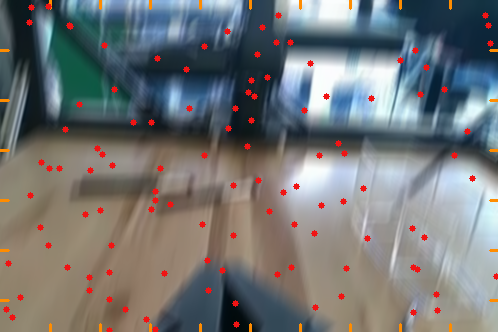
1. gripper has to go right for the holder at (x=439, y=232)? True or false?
True
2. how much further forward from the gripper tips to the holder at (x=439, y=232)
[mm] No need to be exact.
Roughly 331 mm
